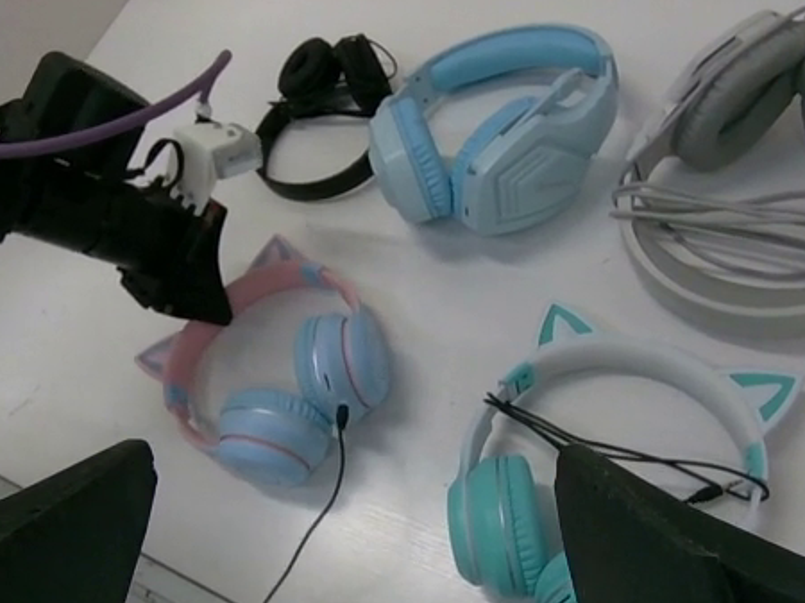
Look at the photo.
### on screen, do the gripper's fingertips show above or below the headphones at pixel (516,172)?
below

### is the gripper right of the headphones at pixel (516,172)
no

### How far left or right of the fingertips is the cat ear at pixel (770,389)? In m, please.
right 0.246 metres

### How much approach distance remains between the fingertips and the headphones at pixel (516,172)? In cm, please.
35.1 centimetres

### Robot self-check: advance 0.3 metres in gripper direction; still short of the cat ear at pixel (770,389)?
no

